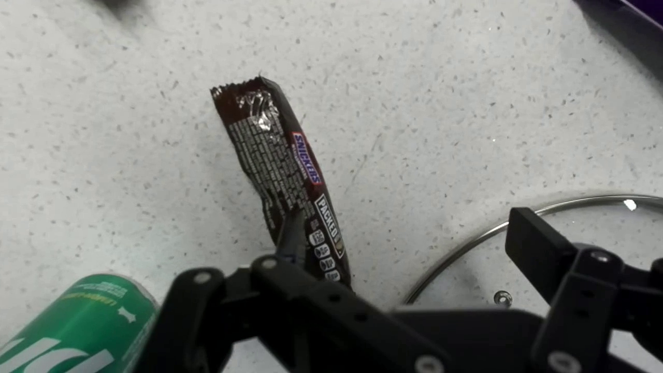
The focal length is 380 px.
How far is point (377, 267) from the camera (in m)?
0.239
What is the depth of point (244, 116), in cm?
18.5
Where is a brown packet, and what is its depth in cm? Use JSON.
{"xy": [272, 148], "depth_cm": 18.7}
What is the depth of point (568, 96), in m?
0.212
